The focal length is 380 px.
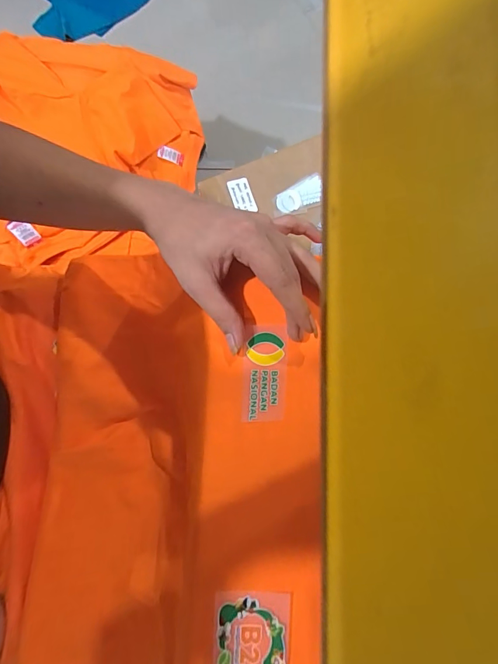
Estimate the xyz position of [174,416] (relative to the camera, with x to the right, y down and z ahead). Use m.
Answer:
(-0.080, 0.086, 0.439)

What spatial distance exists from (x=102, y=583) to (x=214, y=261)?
369 mm

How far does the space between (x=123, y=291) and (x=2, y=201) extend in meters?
0.161

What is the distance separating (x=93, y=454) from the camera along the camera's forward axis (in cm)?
43.4

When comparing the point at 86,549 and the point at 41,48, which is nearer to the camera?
the point at 86,549

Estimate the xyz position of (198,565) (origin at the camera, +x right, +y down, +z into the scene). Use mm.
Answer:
(-34, 165, 302)

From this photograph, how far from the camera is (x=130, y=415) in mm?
443

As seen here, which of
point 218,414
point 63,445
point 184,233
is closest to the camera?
point 184,233

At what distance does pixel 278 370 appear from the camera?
1.014 feet

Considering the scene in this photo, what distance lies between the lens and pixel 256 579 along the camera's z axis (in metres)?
0.296

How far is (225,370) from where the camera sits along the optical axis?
315mm

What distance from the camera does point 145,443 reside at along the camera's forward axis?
1.468 feet

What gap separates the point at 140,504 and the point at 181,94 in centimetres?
76.0

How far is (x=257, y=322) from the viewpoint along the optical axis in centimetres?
31.4

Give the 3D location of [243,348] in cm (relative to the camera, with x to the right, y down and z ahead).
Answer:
(-0.3, 0.9, 31.0)

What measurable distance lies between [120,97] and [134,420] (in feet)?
2.022

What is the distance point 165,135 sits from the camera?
0.745 metres

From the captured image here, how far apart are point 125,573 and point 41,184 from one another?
1.283 ft

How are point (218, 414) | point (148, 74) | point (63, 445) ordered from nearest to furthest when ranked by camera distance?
point (218, 414) → point (63, 445) → point (148, 74)

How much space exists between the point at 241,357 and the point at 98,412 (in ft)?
0.680

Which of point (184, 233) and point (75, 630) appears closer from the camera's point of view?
point (184, 233)

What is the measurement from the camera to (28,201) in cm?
32.3

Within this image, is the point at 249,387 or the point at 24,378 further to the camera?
the point at 24,378
